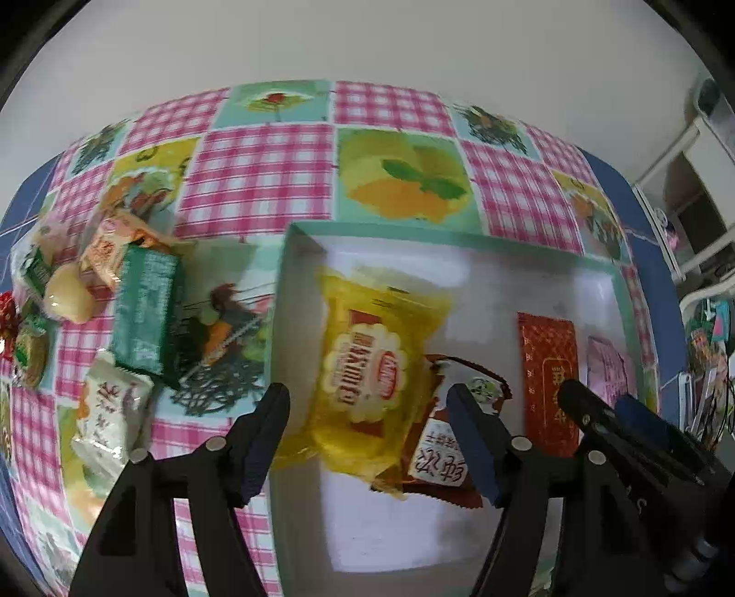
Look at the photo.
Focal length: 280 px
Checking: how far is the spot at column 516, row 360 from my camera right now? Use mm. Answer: 174 millimetres
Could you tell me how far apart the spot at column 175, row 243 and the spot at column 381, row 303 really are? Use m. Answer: 0.138 metres
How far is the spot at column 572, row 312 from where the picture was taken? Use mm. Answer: 194 millimetres
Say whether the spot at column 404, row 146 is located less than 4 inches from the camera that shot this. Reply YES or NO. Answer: NO
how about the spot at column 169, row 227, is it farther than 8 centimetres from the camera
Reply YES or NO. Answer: YES
